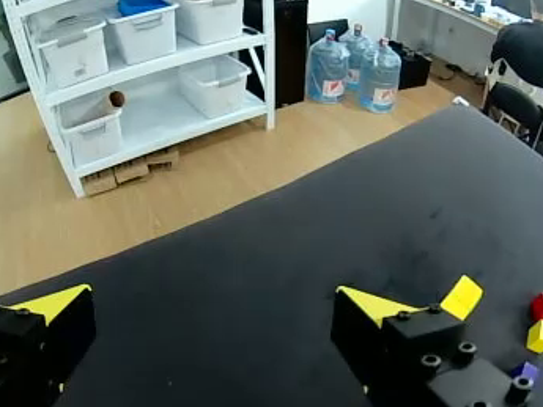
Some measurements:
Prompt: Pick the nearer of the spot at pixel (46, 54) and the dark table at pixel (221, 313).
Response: the dark table at pixel (221, 313)

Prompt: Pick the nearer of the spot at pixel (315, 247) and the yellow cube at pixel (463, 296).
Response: the yellow cube at pixel (463, 296)

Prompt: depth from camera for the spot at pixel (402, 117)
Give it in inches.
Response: approx. 76.5 in

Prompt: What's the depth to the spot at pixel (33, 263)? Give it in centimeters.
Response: approx. 111.2 cm

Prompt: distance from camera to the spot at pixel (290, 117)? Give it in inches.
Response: approx. 74.8 in

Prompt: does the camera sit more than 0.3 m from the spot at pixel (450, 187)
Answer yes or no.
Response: yes

